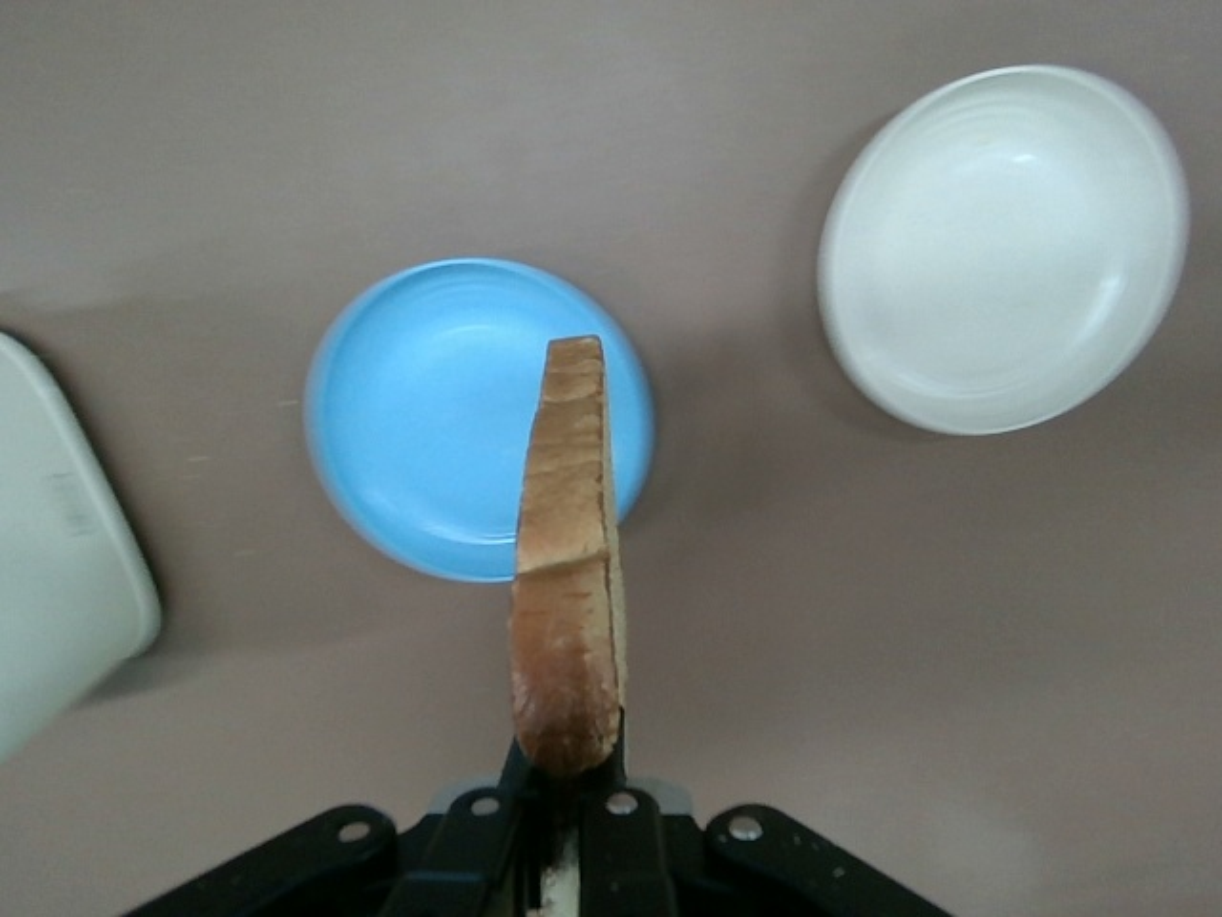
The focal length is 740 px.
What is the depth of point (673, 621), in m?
0.51
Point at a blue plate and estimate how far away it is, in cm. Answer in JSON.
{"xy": [430, 411], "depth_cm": 45.9}
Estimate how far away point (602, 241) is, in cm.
43.3
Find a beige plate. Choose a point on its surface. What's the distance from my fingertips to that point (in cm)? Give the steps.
Where the fingertips would meet: pixel (570, 747), depth: about 16.4 cm
Beige plate: pixel (1003, 249), depth: about 43.1 cm
Ahead = object depth - fingertip depth = 43.1 - 16.4 = 26.7 cm
Right of the fingertips: about 23.7 cm
Down from the fingertips: about -19.0 cm
Total distance = sqrt(ahead^2 + right^2 + down^2) = sqrt(26.7^2 + 23.7^2 + (-19.0)^2) = 40.4 cm
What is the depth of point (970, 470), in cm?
47.8
